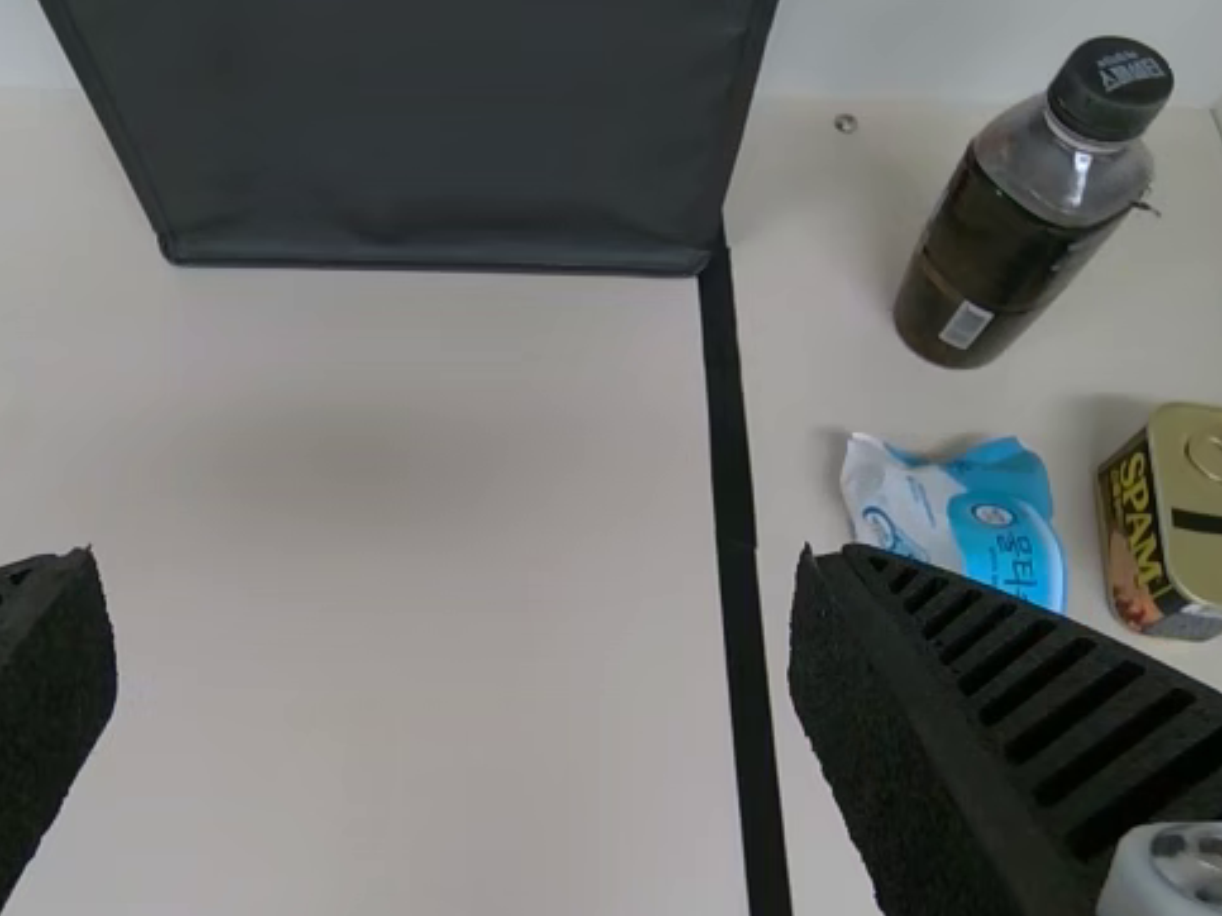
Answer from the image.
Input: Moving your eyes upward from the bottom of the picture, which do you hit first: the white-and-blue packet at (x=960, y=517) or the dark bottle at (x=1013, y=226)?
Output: The white-and-blue packet
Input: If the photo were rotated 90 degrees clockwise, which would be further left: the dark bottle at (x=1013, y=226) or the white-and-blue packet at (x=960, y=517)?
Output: The white-and-blue packet
